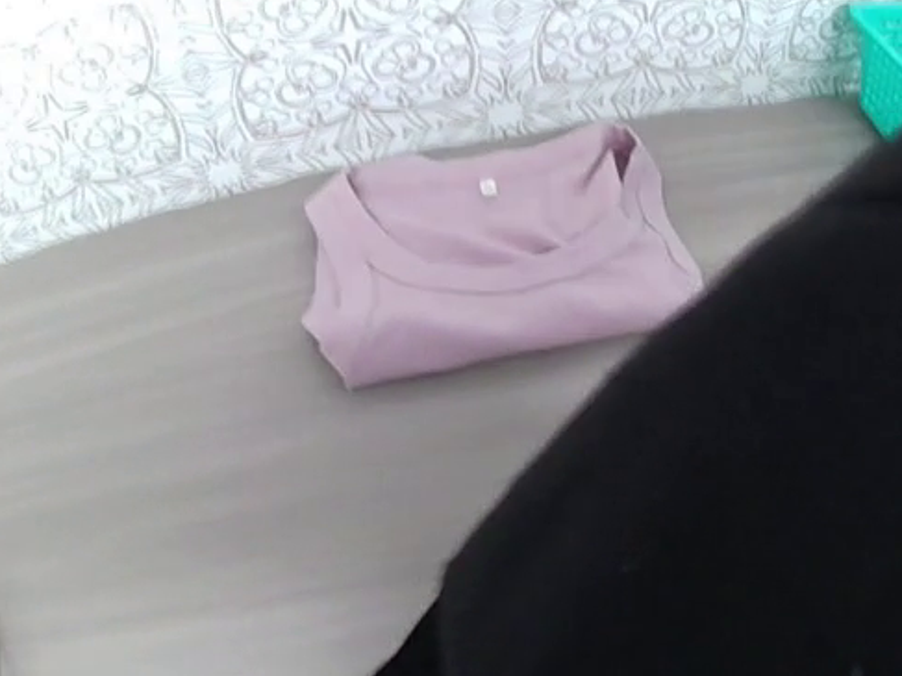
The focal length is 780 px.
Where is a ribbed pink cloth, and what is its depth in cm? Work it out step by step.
Pixel: (454, 262)
Edge pixels: (315, 285), (666, 215)
Size in the image = √((666 − 315)² + (285 − 215)²) = 358 px
True size ≈ 26.4 cm
Distance from the camera = focal length × true size ÷ size in the image = 780 × 26.4 ÷ 358 = 57.5 cm
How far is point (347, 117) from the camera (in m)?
0.58
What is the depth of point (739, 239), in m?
0.60
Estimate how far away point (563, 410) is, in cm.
50.3
